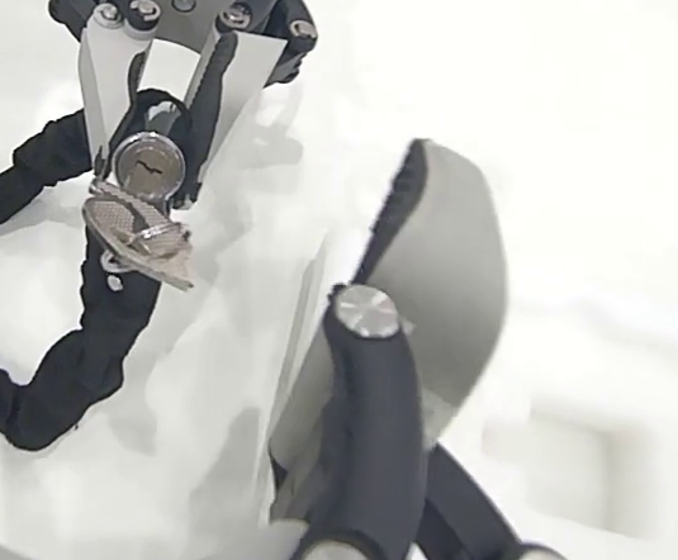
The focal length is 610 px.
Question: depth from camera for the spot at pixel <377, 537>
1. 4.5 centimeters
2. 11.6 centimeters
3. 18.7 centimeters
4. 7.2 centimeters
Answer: 4

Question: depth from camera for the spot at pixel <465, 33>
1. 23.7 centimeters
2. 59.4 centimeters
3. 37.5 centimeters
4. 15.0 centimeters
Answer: 3

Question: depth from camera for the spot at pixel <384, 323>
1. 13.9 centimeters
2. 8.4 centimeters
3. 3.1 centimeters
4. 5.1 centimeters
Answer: 2

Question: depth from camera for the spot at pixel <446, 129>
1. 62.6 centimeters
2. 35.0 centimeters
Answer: 2

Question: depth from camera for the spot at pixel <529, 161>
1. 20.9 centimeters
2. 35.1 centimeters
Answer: 2

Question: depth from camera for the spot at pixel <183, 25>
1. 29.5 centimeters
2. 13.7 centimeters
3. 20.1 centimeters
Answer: 3

